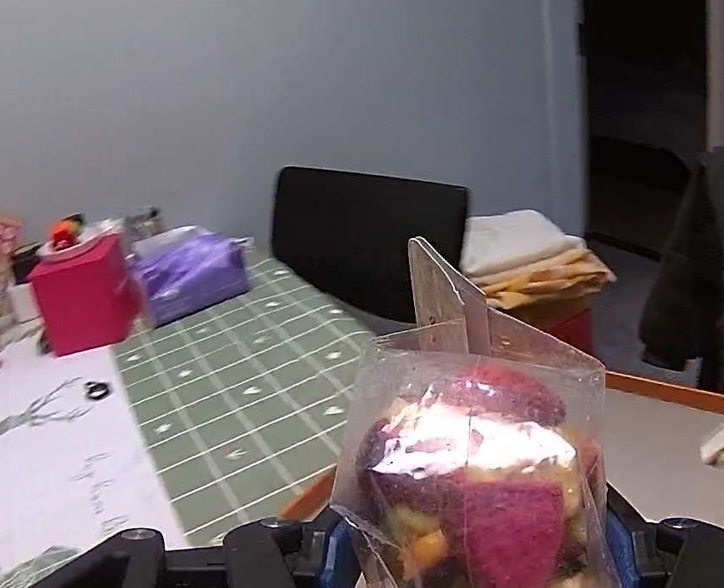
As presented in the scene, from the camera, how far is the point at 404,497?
119 mm

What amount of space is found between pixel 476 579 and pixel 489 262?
1021 millimetres

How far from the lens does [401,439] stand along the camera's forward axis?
0.419 feet

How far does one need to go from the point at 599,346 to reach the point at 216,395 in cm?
165.4

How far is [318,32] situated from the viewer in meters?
1.145

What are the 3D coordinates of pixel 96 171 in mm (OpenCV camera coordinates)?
(-471, -217, 1036)

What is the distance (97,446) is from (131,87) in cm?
67.8

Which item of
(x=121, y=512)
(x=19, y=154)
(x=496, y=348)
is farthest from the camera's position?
(x=19, y=154)

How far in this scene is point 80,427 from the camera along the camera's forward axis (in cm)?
63.0

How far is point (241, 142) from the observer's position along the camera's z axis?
1.146 meters

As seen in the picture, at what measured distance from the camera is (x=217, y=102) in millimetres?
1103

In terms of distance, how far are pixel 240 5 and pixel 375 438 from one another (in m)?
1.109

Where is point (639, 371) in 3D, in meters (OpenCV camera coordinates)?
(0.834, 0.231, 1.793)

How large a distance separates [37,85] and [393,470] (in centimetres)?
107.3

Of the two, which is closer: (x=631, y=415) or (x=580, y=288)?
(x=631, y=415)

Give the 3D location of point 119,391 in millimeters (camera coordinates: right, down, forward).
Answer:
(-280, 104, 687)

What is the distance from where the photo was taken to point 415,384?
139 millimetres

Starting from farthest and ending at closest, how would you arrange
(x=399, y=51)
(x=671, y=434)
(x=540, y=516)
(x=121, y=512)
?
1. (x=399, y=51)
2. (x=121, y=512)
3. (x=671, y=434)
4. (x=540, y=516)

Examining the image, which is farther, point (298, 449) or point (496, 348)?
point (298, 449)

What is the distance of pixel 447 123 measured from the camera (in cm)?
133.5

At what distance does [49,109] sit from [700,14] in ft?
7.528

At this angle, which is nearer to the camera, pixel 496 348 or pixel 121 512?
pixel 496 348

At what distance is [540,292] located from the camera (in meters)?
1.061
